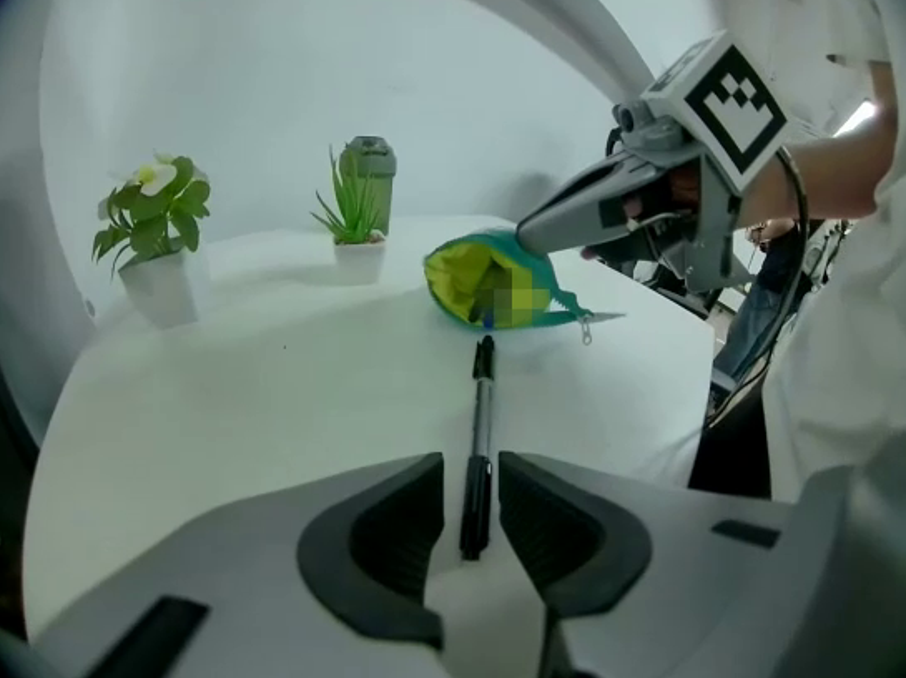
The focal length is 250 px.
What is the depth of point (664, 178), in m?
0.11
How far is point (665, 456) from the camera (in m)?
0.14
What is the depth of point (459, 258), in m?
0.20
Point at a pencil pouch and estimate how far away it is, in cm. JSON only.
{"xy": [494, 283], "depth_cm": 20.2}
